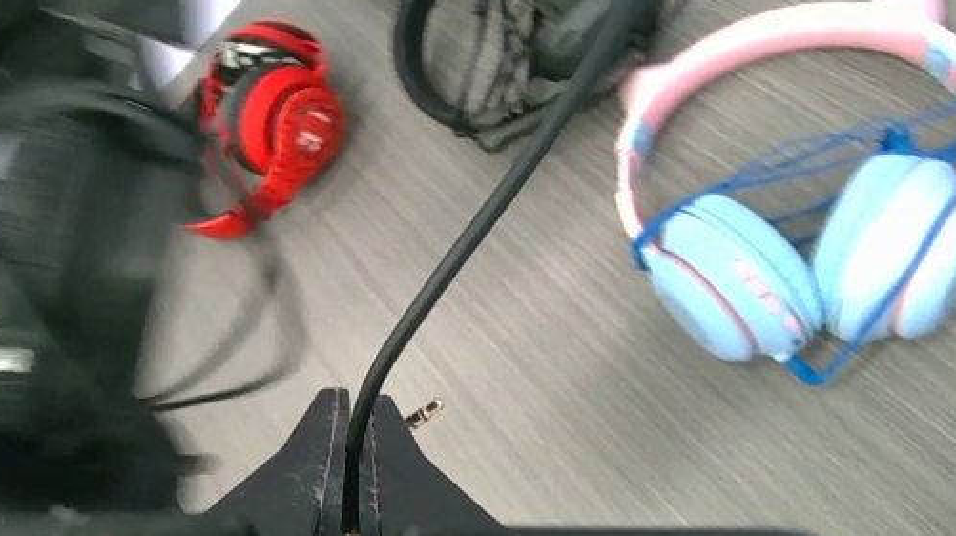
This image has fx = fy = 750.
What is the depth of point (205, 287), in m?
0.642
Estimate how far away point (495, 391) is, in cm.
47.7
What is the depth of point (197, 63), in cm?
73.5
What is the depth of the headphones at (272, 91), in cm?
58.0
